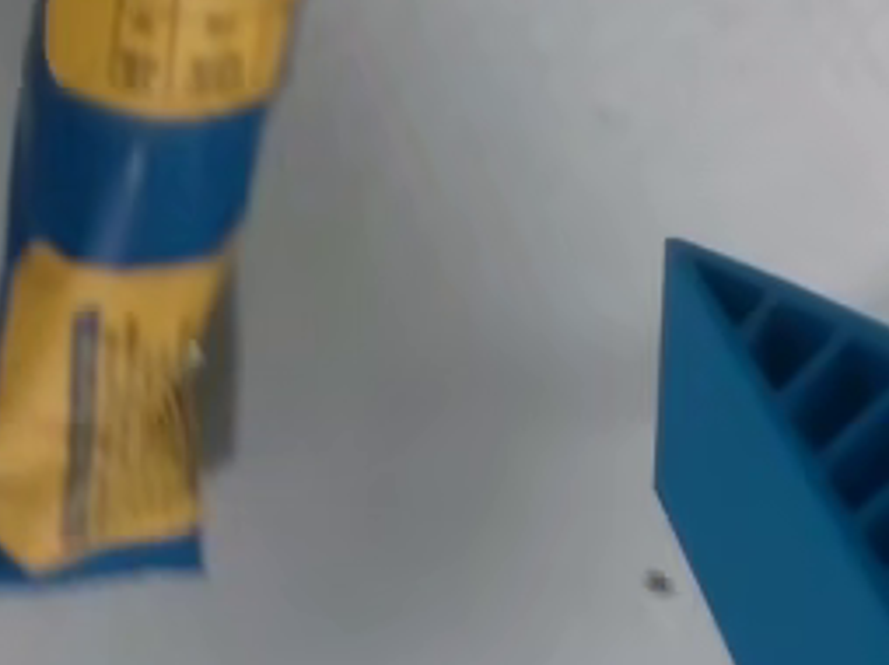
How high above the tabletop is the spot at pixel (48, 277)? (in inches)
1.2 inches.
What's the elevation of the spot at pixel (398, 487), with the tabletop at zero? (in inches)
0.0 inches.
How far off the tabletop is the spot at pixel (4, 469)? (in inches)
1.1 inches.
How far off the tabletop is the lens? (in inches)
11.0 inches.
